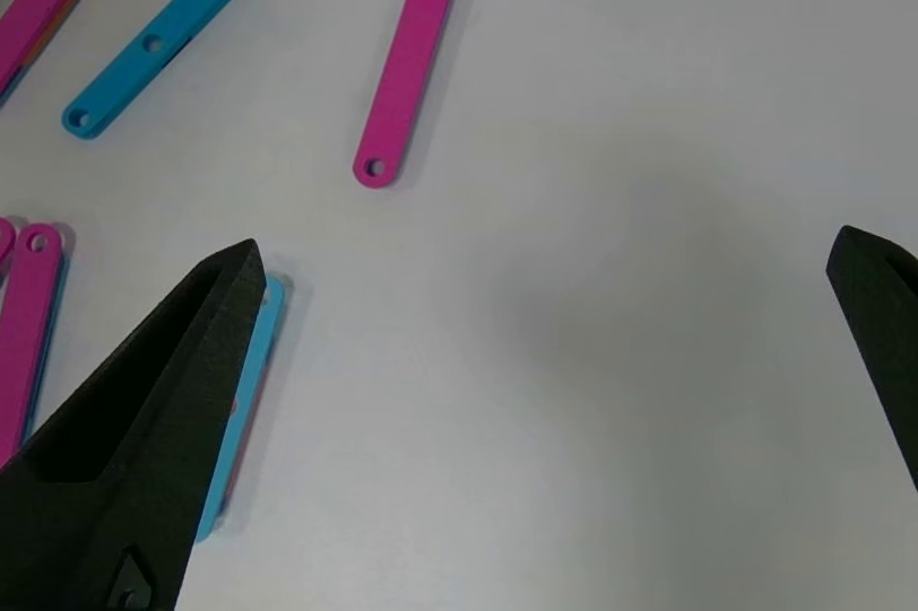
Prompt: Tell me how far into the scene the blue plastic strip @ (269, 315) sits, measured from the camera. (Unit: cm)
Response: 32.8 cm

